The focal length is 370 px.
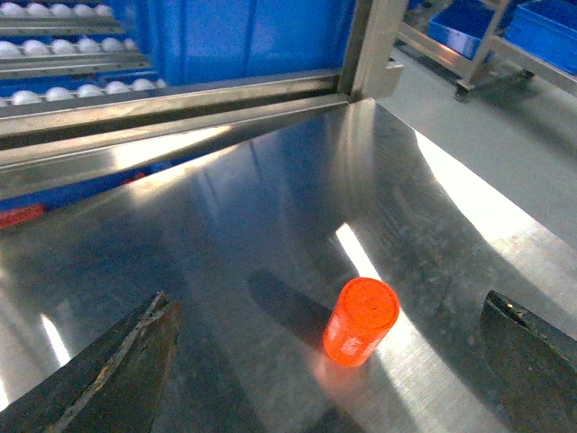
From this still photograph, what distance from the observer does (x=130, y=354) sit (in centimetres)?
7.5

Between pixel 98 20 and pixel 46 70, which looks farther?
pixel 98 20

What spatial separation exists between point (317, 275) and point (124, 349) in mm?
323

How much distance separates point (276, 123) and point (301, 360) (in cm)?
37.0

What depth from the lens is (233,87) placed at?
20.79 inches

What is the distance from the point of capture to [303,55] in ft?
1.998

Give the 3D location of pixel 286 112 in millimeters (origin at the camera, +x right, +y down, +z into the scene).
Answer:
(-13, -178, 573)

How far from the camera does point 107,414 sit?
7.0cm

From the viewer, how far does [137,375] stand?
0.079 meters

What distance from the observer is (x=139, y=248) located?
395 mm

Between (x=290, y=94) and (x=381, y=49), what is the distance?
161 millimetres

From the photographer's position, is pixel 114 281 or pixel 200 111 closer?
pixel 114 281

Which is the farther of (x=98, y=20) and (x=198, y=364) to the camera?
(x=98, y=20)

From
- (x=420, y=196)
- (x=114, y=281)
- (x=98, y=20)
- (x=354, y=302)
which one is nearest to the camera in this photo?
(x=354, y=302)

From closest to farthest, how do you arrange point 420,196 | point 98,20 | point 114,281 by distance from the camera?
point 114,281, point 420,196, point 98,20

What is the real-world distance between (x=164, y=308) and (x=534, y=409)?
9.0 cm

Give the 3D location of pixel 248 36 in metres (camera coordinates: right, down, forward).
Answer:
(-0.068, -0.276, 0.530)

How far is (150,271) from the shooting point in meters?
0.377

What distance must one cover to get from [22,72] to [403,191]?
0.557m

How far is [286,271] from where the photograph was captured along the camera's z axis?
1.282 ft

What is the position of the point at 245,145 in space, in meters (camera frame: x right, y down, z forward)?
(-0.070, -0.113, 0.521)

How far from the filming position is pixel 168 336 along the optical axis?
3.65 inches

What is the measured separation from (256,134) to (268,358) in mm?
350
